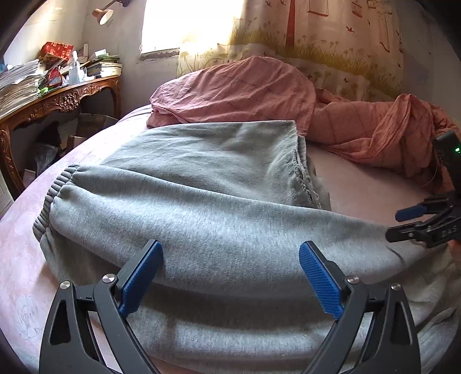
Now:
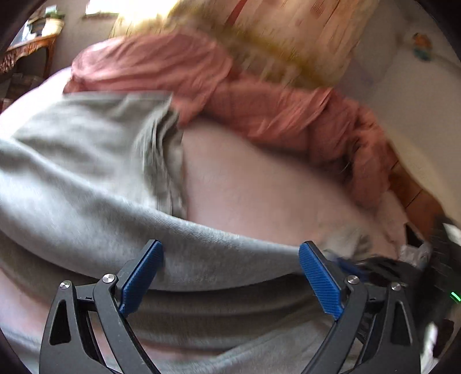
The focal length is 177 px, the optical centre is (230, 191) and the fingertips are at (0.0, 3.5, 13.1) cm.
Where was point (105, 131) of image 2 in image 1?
[230, 158]
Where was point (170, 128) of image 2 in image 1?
[304, 152]
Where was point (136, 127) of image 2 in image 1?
[265, 154]
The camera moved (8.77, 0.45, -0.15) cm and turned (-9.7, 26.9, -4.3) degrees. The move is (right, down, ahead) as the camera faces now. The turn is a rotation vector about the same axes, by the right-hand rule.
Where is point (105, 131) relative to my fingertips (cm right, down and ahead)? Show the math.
In image 1: (230, 158)
Lens distortion: too large to triangulate
Depth by eye ≈ 20.5 cm
Right of the camera ≈ -18.7 cm
Down from the camera ≈ -9.1 cm
Offset = (right, down, depth) - fingertips = (-18.7, -9.1, 20.5) - (0.0, 3.5, 13.1) = (-18.7, -12.6, 7.4) cm
Is that point where the fingertips would close? no
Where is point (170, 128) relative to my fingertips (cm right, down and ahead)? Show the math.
In image 1: (304, 152)
Lens distortion: too large to triangulate
Depth by eye ≈ 24.0 cm
Right of the camera ≈ -8.9 cm
Down from the camera ≈ -9.5 cm
Offset = (right, down, depth) - fingertips = (-8.9, -9.5, 24.0) - (0.0, 3.5, 13.1) = (-8.9, -13.0, 10.9) cm
Is that point where the fingertips would close? no
